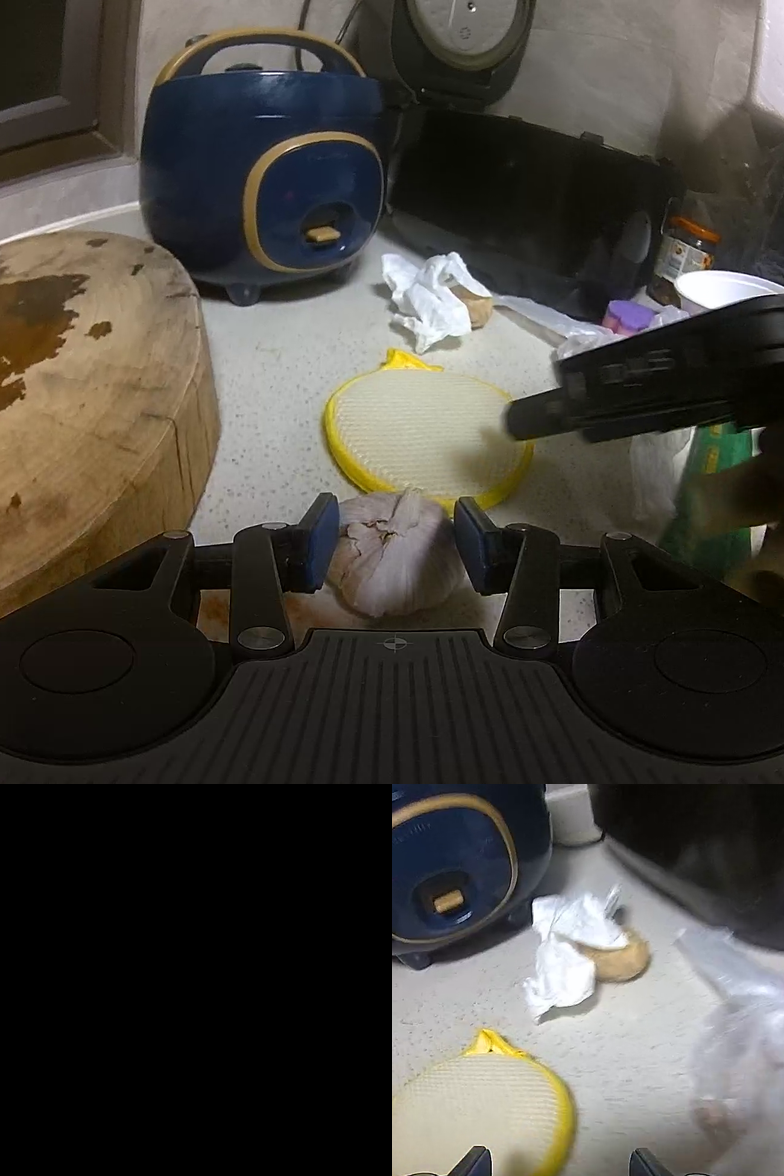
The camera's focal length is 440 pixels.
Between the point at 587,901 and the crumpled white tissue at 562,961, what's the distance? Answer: The distance is about 1.7 inches.
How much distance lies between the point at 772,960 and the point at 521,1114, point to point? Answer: Close to 7.8 inches.
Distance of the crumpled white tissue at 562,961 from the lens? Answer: The crumpled white tissue at 562,961 sits about 10.9 inches away.
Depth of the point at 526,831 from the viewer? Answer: Roughly 12.9 inches from the viewpoint.
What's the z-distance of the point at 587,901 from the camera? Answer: Around 11.2 inches.
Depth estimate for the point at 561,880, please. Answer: I'd say 17.5 inches.
